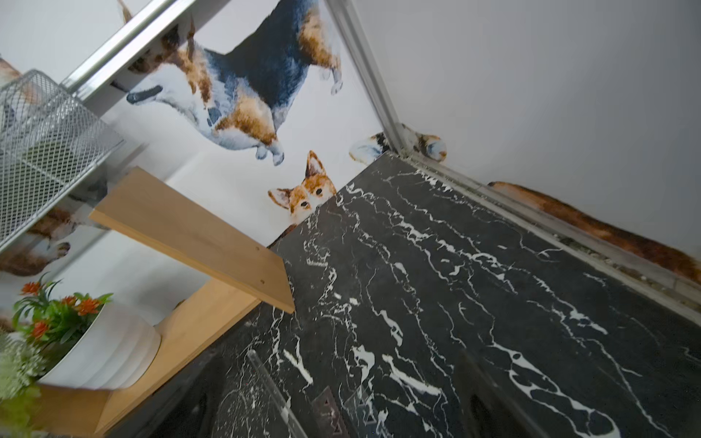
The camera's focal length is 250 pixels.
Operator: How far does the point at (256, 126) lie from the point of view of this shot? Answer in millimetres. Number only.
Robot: 516
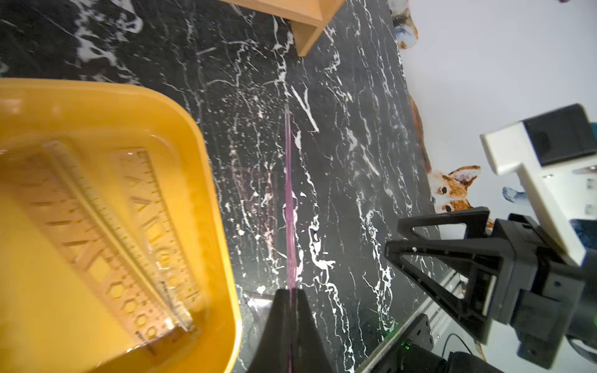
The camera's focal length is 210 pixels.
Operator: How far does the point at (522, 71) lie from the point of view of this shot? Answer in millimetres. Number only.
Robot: 405
